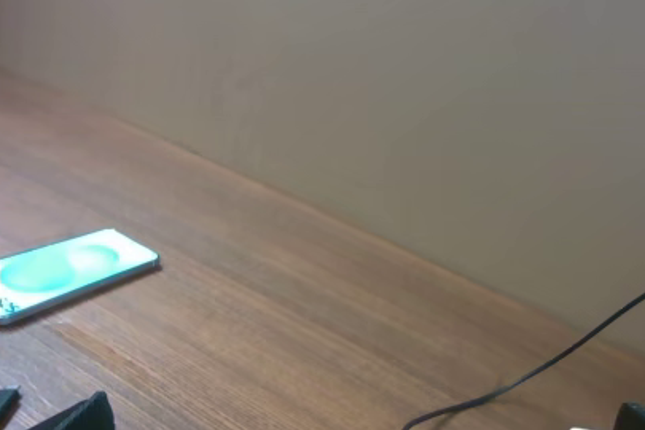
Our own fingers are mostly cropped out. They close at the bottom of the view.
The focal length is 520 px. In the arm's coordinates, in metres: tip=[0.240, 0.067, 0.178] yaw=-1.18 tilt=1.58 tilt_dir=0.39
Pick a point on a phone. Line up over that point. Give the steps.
Phone: at (51, 276)
Where the gripper would land: below the picture
Offset right in the picture ~ -0.194 m
Offset up in the picture ~ 0.274 m
Picture right, in the arm's axes = (cos(yaw), sin(yaw)) = (cos(-1.18), sin(-1.18)) = (0.381, -0.925)
Picture up, in the arm's axes = (-sin(yaw), cos(yaw)) = (0.925, 0.381)
Move = offset right * picture right + offset up * picture up = -0.194 * (0.381, -0.925) + 0.274 * (0.925, 0.381) = (0.180, 0.284) m
Target = tip + move = (0.240, 0.067) + (0.180, 0.284) = (0.420, 0.351) m
Length of the move = sqrt(0.180**2 + 0.284**2) = 0.336 m
Lined up to begin with (within 0.02 m)? 0.336 >= 0.02, so no
